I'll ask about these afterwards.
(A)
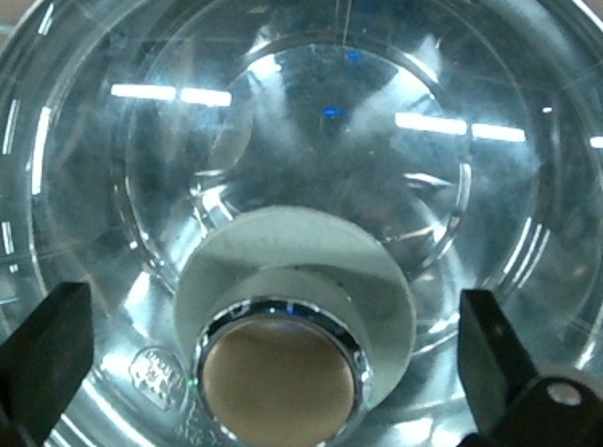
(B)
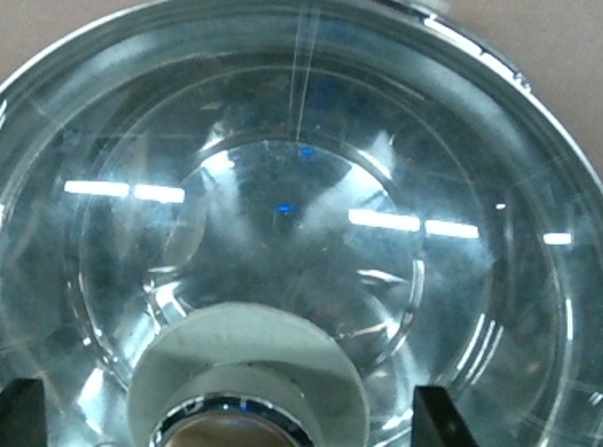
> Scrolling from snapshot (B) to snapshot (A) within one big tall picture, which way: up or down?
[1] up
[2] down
[2]
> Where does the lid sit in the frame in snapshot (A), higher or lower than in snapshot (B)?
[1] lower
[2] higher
[2]
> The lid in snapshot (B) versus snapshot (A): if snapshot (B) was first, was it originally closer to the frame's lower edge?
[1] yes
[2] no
[1]
